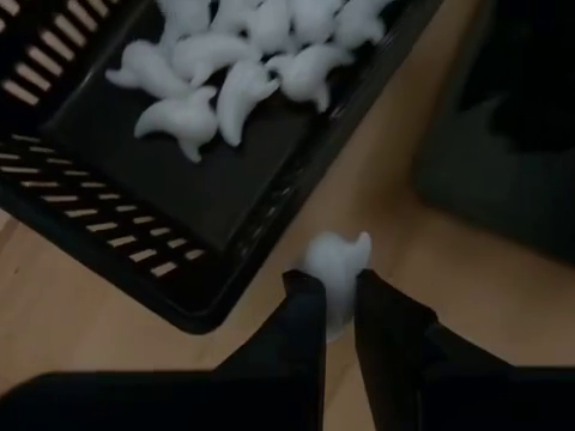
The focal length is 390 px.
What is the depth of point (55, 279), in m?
0.143
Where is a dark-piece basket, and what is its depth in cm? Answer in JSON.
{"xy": [28, 123], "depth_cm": 13.6}
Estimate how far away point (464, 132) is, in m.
0.153
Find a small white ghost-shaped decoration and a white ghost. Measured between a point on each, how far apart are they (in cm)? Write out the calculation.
Small white ghost-shaped decoration: pixel (182, 119), depth ≈ 14.0 cm
White ghost: pixel (145, 72), depth ≈ 13.9 cm
Difference across the image ≈ 2.2 cm
Depth difference = 14.0 - 13.9 = 0.1 cm
Distance = √(difference across the image² + depth difference²) = √(2.2² + 0.1²) = 2.2 cm
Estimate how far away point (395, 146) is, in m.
0.153
